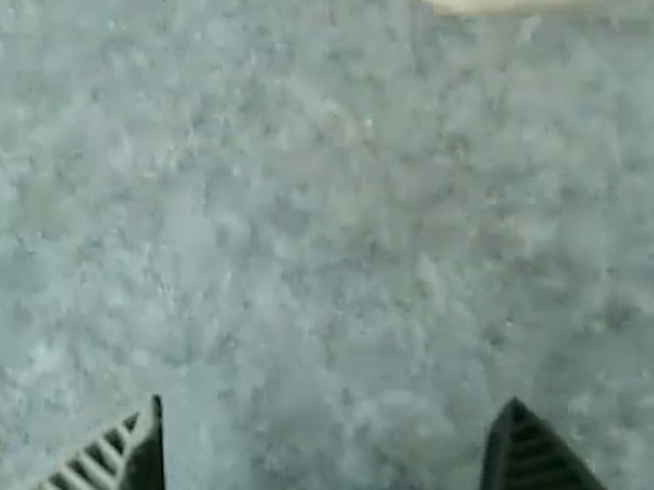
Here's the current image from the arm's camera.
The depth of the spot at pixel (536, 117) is 18.7 cm.
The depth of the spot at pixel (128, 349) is 16.8 cm.
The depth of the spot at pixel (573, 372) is 15.9 cm.
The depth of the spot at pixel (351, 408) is 15.9 cm.
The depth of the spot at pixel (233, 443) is 15.7 cm.
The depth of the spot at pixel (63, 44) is 21.4 cm.
